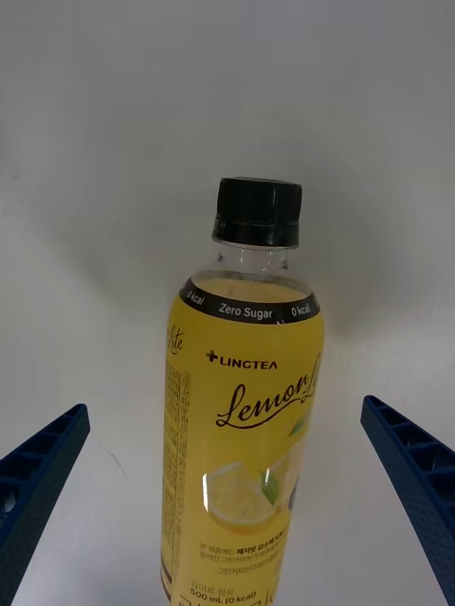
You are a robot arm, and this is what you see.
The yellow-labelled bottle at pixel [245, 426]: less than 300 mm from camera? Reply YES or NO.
YES
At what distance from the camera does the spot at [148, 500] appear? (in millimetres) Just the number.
246
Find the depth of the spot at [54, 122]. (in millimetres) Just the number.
181
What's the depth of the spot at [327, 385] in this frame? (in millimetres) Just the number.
186
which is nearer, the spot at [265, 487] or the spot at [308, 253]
spot at [265, 487]
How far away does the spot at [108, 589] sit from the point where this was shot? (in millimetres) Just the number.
290
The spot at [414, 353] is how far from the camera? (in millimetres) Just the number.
169
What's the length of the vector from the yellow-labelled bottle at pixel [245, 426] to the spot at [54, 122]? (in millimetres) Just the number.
168
